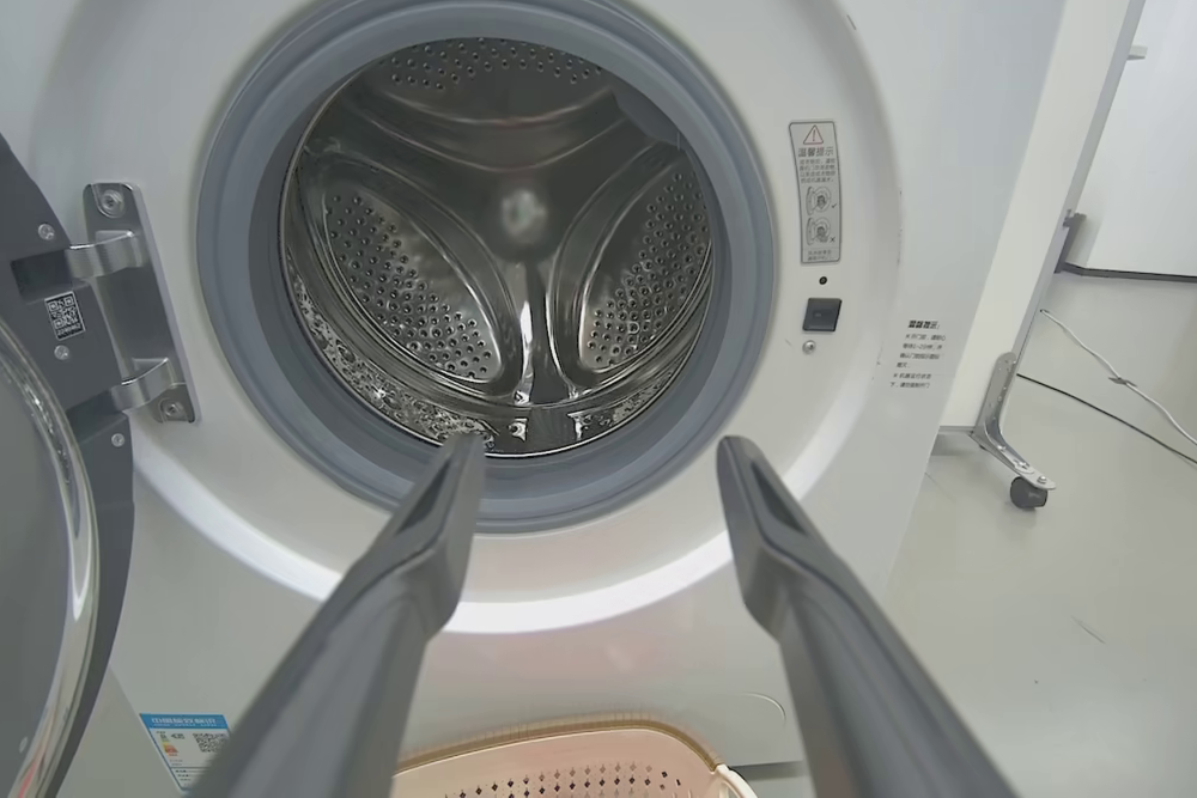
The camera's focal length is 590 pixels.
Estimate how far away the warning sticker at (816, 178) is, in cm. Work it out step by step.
Real size ≈ 7.0 cm
Endpoints: (812, 122), (824, 262)
Size in pixels = √((824 - 812)² + (262 - 122)²) = 141 px
Distance = focal length × real size / size in pixels = 590 × 7.0 / 141 = 29.3 cm
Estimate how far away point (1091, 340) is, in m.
1.798
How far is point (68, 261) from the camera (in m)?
0.266
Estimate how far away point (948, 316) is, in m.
0.320
